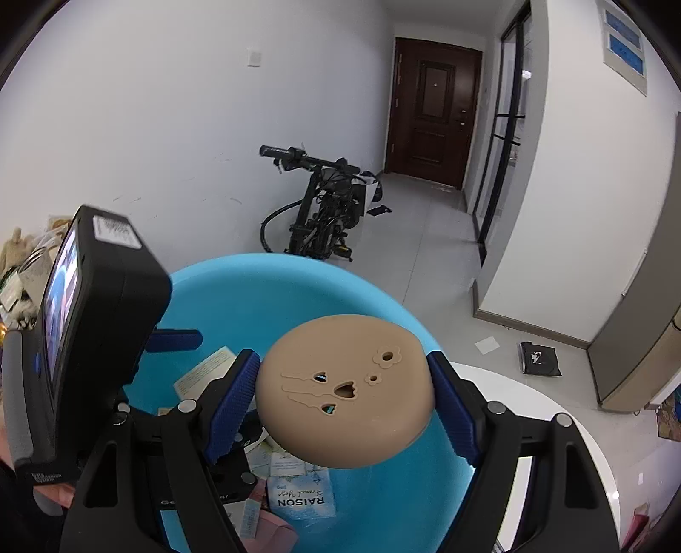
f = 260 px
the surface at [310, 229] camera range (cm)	97.0
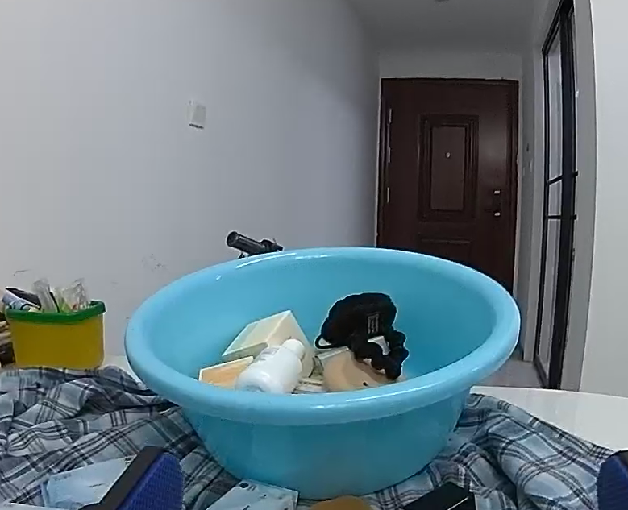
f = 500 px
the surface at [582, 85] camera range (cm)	153.8
